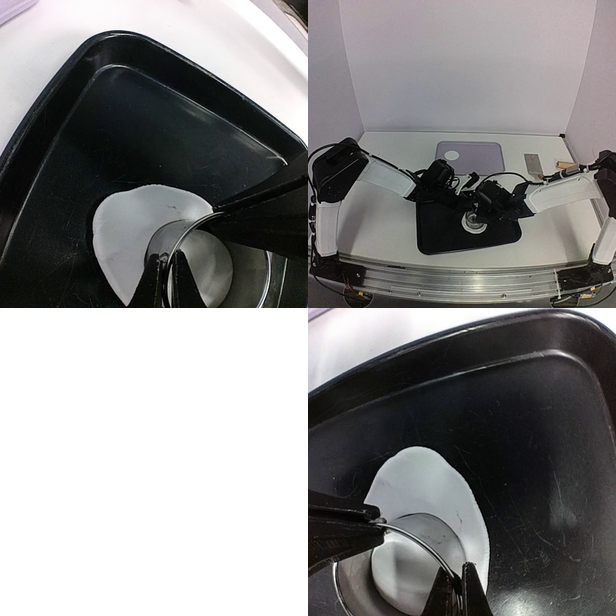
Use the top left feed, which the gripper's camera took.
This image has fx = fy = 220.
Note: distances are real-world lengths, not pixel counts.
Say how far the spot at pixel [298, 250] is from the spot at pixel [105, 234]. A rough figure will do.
Taking depth into account, the spot at pixel [298, 250] and the spot at pixel [105, 234] are 0.11 metres apart.
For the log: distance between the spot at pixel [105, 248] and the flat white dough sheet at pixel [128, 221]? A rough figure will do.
The flat white dough sheet at pixel [128, 221] lies at a distance from the spot at pixel [105, 248] of about 0.02 metres.
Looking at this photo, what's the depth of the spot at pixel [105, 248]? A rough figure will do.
From where the picture was taken, the spot at pixel [105, 248] is about 0.12 metres away.
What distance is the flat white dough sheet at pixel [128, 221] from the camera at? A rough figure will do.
The distance from the camera to the flat white dough sheet at pixel [128, 221] is 0.13 metres.
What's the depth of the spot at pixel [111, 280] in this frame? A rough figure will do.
The spot at pixel [111, 280] lies at roughly 0.11 metres from the camera.
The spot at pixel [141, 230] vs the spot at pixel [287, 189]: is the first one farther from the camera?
yes
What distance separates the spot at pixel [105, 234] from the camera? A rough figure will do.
From the lens, the spot at pixel [105, 234] is about 0.12 metres away.
